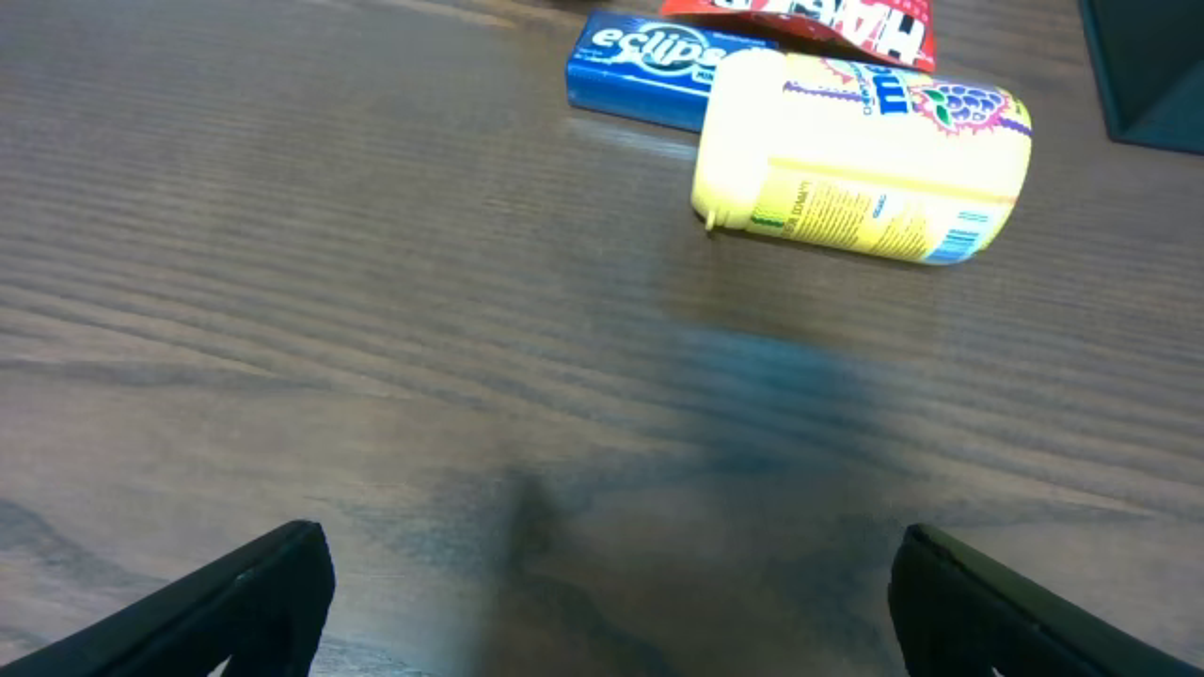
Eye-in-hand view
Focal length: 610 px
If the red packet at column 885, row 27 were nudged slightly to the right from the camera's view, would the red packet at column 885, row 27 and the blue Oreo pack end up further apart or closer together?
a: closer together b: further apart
b

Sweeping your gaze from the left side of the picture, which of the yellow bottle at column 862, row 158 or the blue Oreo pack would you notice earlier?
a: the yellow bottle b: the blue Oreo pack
b

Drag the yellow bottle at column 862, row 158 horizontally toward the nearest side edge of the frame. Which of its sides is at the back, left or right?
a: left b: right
a

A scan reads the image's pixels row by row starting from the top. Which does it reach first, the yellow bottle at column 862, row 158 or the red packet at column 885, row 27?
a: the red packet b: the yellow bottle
a

